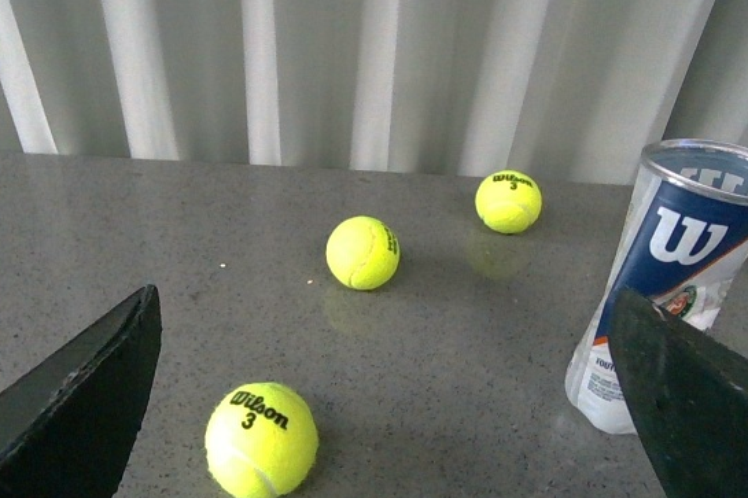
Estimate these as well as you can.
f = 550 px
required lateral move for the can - Right.
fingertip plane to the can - 17 cm.
